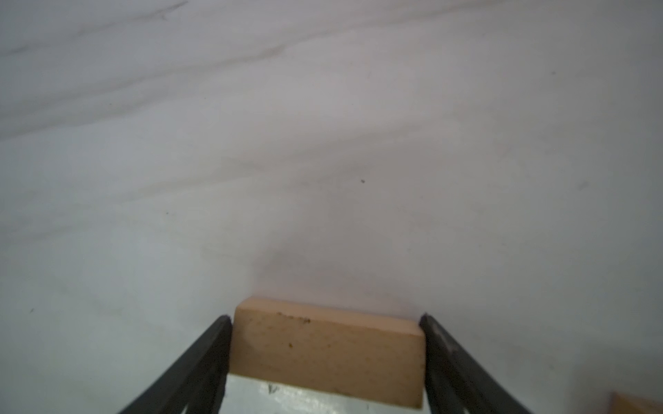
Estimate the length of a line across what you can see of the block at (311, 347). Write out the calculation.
True span ≈ 7.3 cm
Edges: (232, 335), (425, 366)
Span in the image = sqrt((425 - 232)^2 + (366 - 335)^2) = 195 px
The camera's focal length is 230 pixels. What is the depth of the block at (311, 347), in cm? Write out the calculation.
Depth = focal length * true span / span in the image = 230 * 7.3 / 195 = 8.6 cm
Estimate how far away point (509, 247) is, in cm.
9.7
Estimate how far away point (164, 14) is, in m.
0.118
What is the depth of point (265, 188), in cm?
10.8
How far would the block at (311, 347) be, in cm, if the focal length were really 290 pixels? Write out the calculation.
Depth = focal length * true span / span in the image = 290 * 7.3 / 195 = 10.9 cm
